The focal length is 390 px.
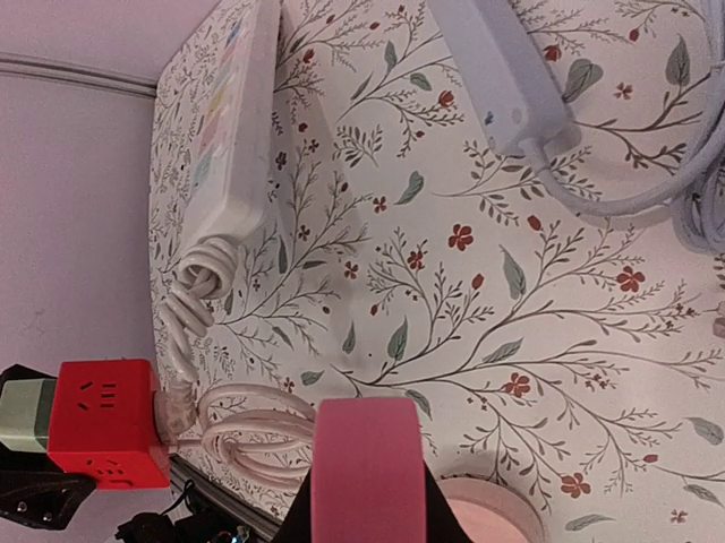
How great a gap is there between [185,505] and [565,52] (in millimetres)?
777

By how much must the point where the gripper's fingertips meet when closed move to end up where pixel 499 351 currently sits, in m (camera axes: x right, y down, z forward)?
(0.079, -0.004, 0.123)

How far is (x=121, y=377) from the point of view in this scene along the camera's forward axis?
0.178m

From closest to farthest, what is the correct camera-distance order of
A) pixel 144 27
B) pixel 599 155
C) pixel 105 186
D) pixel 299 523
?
1. pixel 299 523
2. pixel 599 155
3. pixel 144 27
4. pixel 105 186

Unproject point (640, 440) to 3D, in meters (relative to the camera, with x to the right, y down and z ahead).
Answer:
(0.149, 0.092, 0.157)

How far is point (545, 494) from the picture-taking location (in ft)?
0.625

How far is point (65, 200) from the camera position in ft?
1.723

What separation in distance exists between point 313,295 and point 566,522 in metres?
0.256

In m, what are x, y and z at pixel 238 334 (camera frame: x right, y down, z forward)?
(-0.136, 0.070, 0.400)

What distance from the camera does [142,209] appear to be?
639 mm

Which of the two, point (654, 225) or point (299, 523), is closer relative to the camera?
point (299, 523)

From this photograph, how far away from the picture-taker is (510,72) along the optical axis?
6.35 inches

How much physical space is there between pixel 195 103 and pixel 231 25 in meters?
0.125

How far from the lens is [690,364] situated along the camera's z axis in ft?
0.470

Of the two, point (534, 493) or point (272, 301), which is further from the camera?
point (272, 301)

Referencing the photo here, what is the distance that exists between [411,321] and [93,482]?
0.734 feet

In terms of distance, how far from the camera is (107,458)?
0.485 ft

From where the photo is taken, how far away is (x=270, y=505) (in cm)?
37.7

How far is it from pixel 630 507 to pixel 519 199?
7.66 inches

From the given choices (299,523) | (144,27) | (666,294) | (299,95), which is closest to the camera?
(299,523)

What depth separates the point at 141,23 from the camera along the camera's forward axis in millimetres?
471

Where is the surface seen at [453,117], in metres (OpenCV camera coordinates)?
(0.058, -0.099, 0.233)

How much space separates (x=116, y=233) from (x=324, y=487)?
695 mm

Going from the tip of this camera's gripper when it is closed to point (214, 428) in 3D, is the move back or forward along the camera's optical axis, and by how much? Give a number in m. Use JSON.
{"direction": "forward", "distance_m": 0.099}

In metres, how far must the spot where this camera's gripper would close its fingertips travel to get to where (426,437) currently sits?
0.173

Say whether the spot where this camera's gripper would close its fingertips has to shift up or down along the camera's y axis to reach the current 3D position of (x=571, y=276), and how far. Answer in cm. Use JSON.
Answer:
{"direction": "up", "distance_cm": 4.9}

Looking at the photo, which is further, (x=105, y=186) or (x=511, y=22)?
(x=105, y=186)
